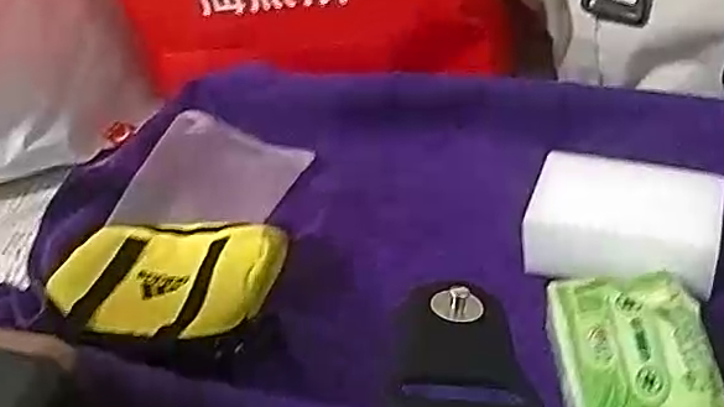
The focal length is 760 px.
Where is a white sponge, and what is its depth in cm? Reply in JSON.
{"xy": [623, 212], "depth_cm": 30.4}
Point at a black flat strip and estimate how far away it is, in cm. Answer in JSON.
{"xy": [456, 403], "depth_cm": 12.4}
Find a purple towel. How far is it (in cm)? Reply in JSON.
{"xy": [449, 156], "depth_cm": 38.5}
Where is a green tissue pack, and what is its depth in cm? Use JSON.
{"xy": [641, 354], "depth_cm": 25.7}
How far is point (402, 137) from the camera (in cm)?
39.4
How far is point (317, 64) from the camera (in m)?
0.41
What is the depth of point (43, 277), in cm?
32.0
